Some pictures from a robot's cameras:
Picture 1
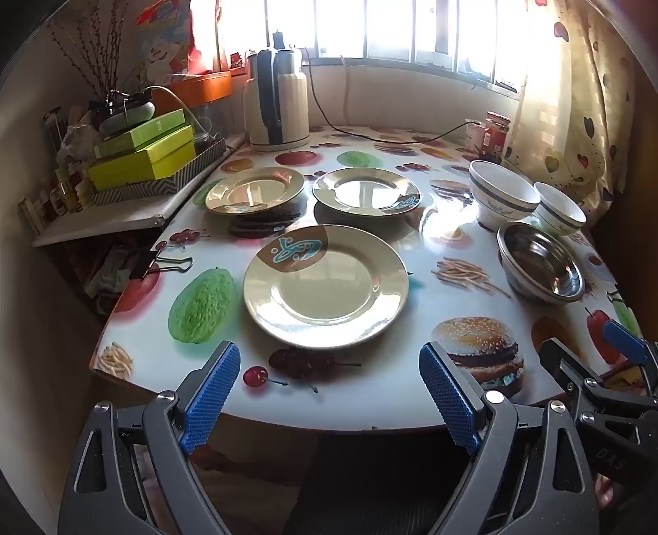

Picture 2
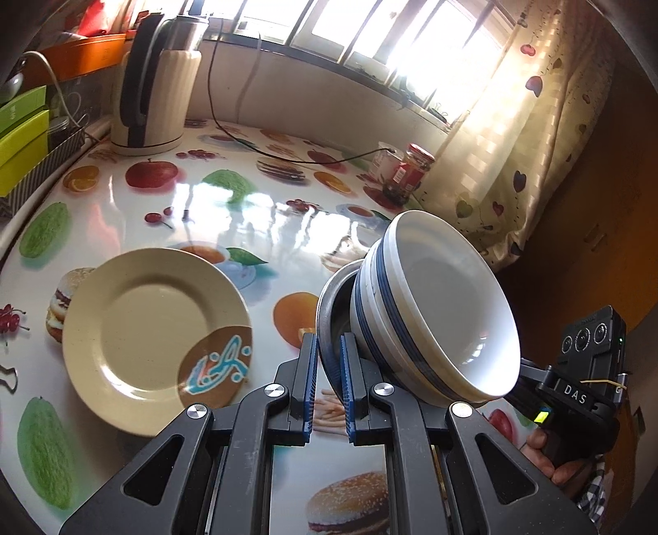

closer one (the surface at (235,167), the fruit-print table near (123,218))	The fruit-print table near (123,218).
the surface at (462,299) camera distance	0.151 metres.
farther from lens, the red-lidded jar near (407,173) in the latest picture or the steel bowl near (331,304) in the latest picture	The red-lidded jar.
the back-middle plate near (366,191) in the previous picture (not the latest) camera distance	0.340 metres.
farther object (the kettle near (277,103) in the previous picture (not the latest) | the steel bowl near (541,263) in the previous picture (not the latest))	The kettle.
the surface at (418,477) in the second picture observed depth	0.041 metres.
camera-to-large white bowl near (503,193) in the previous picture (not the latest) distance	0.229 metres.
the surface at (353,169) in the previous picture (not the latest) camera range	0.372 metres.
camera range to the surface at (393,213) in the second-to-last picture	0.278 metres.
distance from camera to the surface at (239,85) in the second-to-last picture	0.555 metres.
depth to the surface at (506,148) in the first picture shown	0.559 metres.
